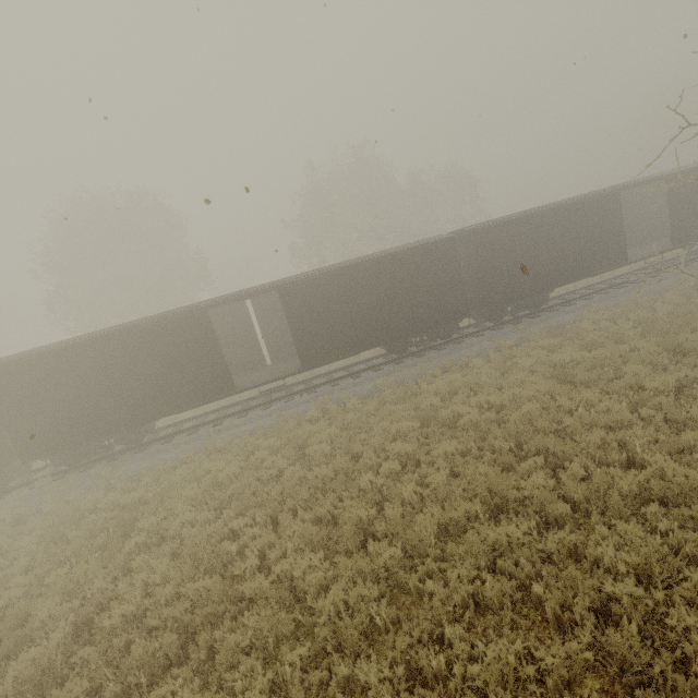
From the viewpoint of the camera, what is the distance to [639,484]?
578 centimetres

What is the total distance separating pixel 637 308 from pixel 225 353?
1850 cm

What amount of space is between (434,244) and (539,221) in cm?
525

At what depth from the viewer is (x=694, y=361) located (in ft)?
30.7

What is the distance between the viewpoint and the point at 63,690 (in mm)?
4809

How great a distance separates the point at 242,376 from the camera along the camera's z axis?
1650 cm

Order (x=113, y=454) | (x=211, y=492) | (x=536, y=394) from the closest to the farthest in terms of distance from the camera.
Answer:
(x=211, y=492), (x=536, y=394), (x=113, y=454)

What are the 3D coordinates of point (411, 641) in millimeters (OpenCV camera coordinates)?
(801, 3740, 4457)

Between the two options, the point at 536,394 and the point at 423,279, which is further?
the point at 423,279

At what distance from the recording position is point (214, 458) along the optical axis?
469 inches

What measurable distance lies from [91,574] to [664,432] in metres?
12.2

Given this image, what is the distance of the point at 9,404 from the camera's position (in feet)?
40.7

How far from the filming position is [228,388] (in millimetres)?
13930

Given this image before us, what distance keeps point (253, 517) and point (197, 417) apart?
361 inches

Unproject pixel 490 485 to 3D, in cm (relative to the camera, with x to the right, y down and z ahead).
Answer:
(270, 262, 668)

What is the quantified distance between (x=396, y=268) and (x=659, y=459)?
10.7m

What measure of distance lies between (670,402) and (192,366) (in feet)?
47.1

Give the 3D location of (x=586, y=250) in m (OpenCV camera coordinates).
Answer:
(11.29, -4.70, 16.61)

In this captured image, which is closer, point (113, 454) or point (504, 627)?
point (504, 627)

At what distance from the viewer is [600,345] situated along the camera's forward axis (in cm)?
1197

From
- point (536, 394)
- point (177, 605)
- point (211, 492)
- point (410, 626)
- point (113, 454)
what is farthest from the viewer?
point (113, 454)

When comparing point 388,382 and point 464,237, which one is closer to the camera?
point 388,382

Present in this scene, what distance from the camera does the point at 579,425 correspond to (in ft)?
24.8
